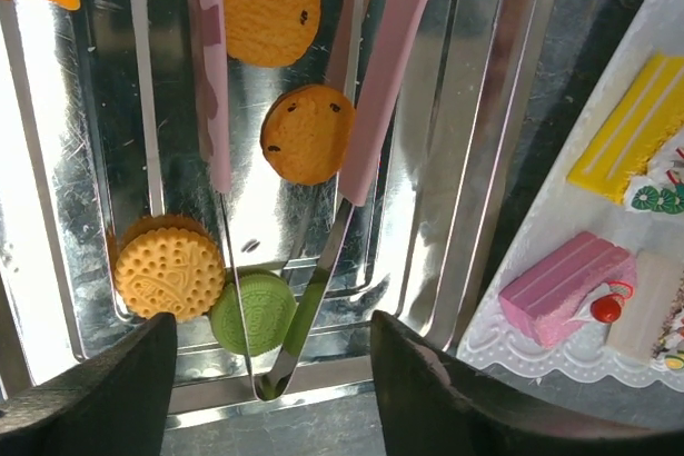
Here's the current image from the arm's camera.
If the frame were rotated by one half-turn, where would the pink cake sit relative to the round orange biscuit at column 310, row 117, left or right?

Left

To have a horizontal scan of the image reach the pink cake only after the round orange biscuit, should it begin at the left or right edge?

Left

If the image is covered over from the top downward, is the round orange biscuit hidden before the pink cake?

Yes

